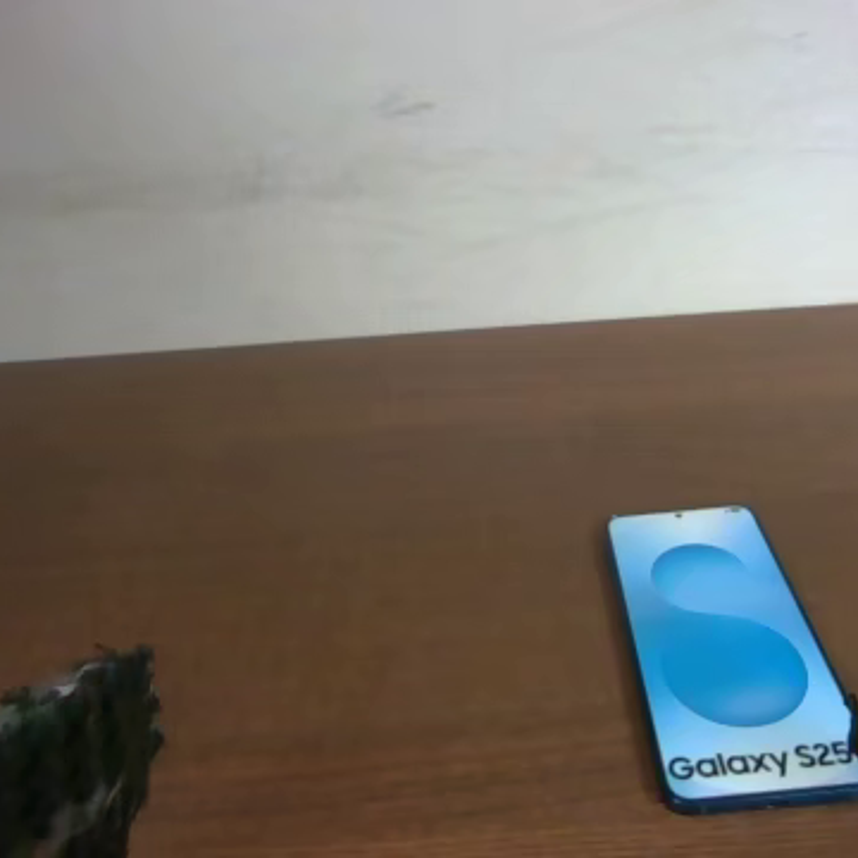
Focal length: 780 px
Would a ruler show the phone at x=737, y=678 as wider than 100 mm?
no
